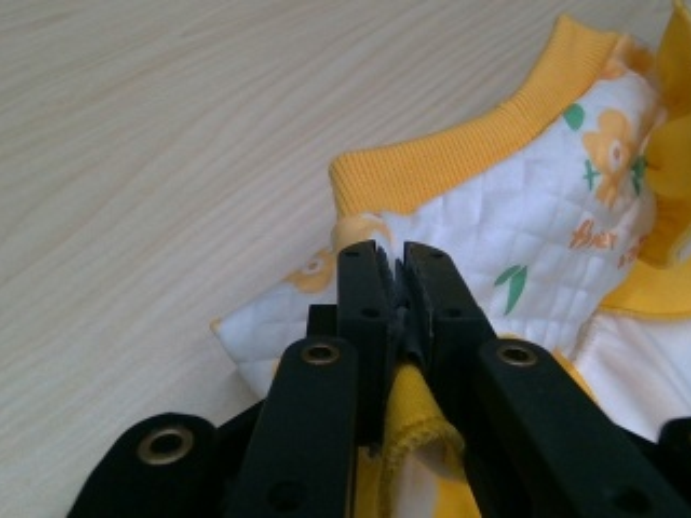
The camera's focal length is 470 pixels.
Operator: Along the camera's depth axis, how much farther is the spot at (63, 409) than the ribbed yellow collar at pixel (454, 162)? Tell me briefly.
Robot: The gap is 2.7 centimetres.
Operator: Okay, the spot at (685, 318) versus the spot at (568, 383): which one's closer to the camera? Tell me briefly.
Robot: It's the spot at (568, 383).
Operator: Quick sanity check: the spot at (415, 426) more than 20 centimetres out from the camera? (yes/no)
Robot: No
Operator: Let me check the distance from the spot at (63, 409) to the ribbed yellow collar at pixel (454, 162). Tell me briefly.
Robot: About 15.3 centimetres apart.
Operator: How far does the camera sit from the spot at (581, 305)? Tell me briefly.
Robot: Roughly 16.4 centimetres.
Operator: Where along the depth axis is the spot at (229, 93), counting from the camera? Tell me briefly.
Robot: About 24.9 centimetres from the camera.
